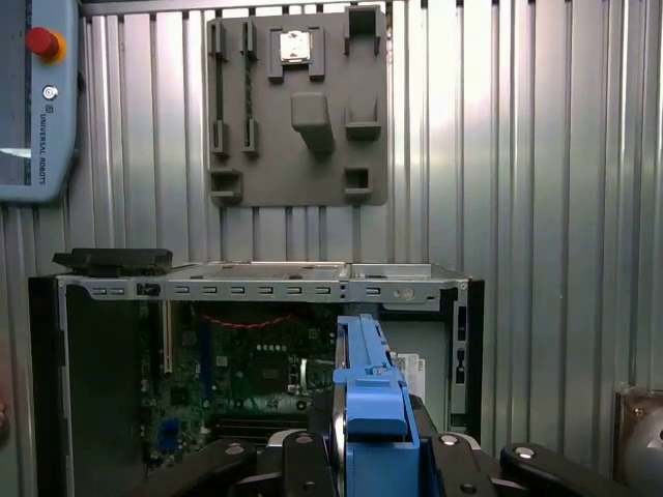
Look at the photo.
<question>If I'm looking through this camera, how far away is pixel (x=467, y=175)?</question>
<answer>The camera is 46.7 centimeters from pixel (x=467, y=175).</answer>
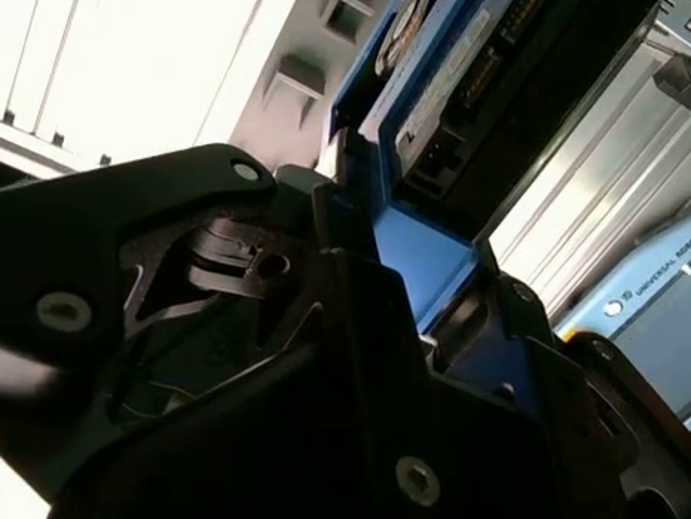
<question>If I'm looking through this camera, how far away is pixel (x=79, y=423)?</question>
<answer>The camera is 6.8 centimeters from pixel (x=79, y=423).</answer>
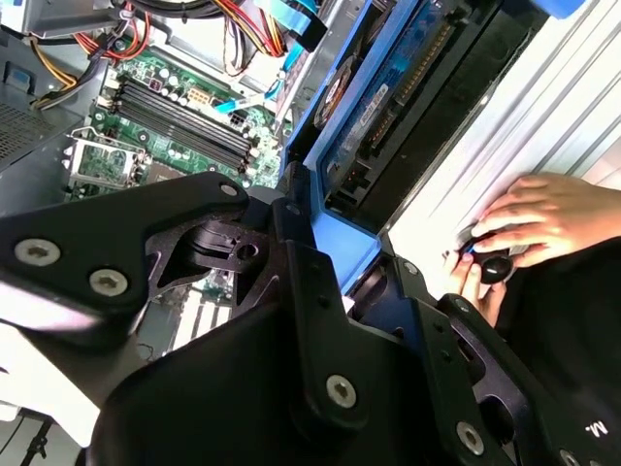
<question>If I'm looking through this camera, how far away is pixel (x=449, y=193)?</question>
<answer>The camera is 45.8 centimeters from pixel (x=449, y=193).</answer>
